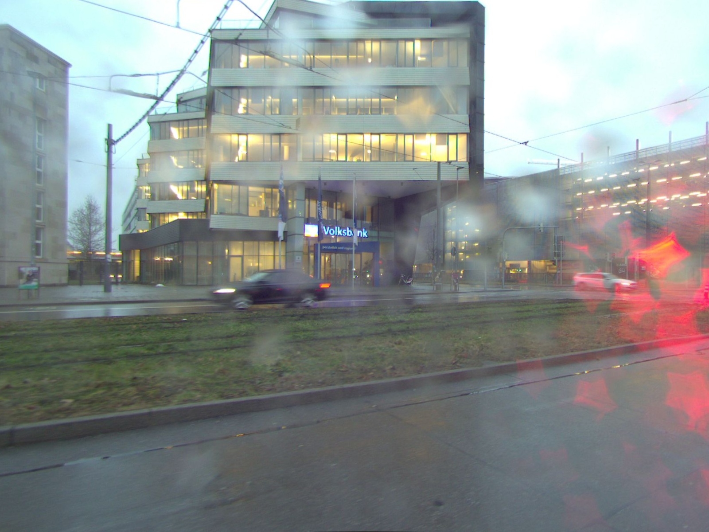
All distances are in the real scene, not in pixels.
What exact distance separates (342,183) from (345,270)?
304 inches

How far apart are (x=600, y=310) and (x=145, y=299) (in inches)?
673

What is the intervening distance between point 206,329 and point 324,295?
8.28 metres

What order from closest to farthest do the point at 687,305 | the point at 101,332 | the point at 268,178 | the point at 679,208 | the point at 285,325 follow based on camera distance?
the point at 101,332 → the point at 285,325 → the point at 687,305 → the point at 268,178 → the point at 679,208

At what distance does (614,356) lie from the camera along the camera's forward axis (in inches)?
306

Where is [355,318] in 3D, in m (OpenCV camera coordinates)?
(0.04, 1.36, 11.73)

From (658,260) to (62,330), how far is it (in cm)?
8852

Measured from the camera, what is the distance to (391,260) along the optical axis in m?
43.4

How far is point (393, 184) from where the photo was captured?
37.8m

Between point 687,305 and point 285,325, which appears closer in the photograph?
point 285,325

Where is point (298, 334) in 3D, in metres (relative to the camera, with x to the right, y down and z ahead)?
(-1.15, 1.35, 9.02)

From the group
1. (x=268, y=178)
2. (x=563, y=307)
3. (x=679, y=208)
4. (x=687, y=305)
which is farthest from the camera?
(x=679, y=208)

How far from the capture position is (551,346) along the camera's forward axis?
7.59 m

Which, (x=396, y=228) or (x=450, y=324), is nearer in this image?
(x=450, y=324)

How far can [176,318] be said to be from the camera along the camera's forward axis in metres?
12.3

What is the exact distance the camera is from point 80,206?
73.3 meters

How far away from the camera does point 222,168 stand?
35.6 metres

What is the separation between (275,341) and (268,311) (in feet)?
20.5

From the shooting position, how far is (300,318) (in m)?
11.8

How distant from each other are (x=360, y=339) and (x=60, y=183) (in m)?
32.3

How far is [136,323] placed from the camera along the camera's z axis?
427 inches

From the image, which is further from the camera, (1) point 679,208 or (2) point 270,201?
(1) point 679,208

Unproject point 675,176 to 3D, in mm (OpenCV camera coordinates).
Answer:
(54208, -14501, 71917)
